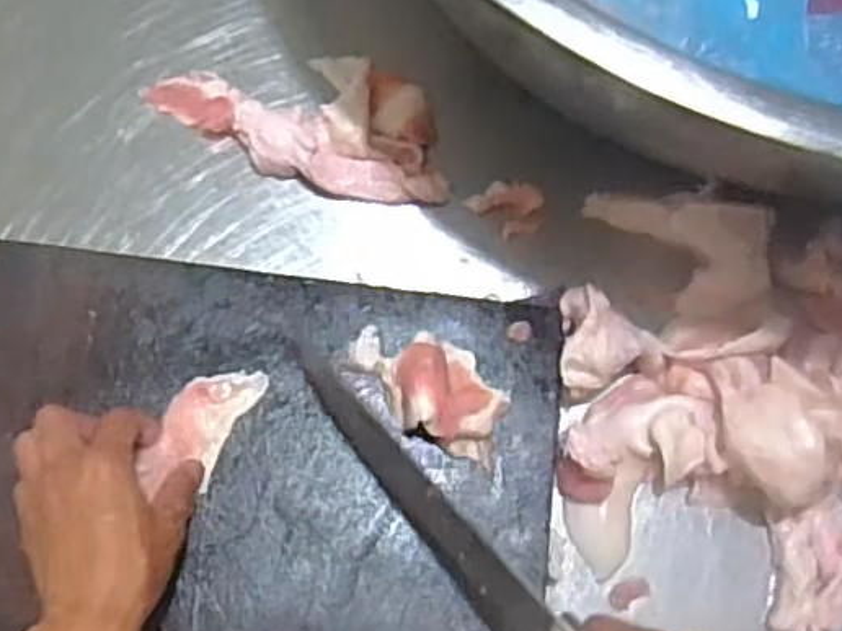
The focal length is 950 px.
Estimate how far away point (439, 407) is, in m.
0.567
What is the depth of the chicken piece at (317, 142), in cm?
65.6
